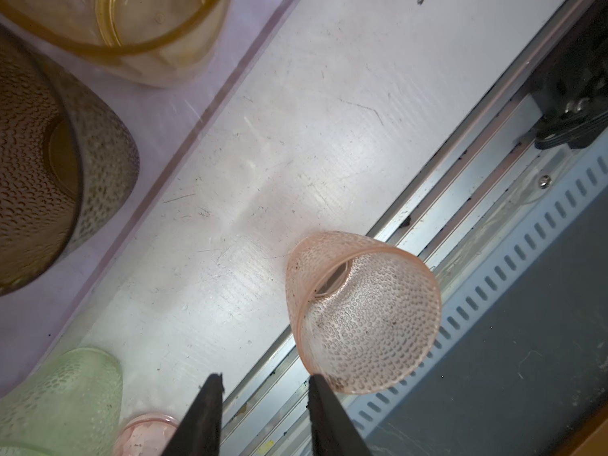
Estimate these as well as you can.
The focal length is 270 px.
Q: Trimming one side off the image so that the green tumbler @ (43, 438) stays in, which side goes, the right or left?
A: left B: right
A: B
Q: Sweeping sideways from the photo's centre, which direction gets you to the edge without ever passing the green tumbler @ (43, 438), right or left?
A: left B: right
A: B
